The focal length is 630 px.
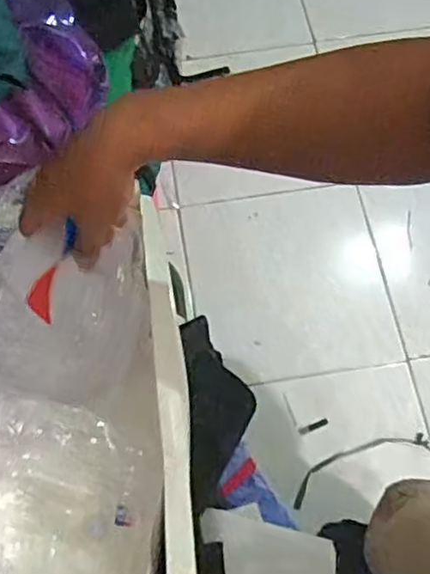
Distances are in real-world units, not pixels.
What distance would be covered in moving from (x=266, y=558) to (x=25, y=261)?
1.387ft

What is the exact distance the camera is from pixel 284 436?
1.24 meters

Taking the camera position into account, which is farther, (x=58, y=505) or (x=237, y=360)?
(x=237, y=360)

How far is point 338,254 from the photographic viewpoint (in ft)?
4.27

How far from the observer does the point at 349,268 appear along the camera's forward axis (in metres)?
1.30

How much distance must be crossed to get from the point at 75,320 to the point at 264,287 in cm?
74.7

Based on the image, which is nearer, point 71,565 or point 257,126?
point 257,126

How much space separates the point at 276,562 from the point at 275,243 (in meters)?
0.67

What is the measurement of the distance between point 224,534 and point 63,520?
213 mm

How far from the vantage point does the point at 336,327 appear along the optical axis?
1311mm

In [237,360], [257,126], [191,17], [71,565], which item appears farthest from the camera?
[191,17]

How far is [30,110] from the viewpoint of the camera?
583 mm

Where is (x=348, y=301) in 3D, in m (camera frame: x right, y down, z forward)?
(0.273, 0.024, 1.312)

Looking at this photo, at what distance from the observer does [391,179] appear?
40.4 cm

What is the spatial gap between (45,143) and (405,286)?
3.042 feet

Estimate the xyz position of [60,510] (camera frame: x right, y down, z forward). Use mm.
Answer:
(-135, 191, 575)

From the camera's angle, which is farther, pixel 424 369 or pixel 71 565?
pixel 424 369

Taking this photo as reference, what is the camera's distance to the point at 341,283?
4.292ft

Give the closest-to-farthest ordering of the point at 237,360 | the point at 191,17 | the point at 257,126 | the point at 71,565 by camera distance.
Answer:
the point at 257,126 < the point at 71,565 < the point at 237,360 < the point at 191,17

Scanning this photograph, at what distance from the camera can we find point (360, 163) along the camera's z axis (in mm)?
399

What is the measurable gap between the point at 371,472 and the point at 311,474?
11.0 cm

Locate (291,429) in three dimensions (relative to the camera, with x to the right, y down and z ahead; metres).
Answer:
(0.143, 0.261, 1.244)

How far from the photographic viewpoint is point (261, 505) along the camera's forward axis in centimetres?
77.6
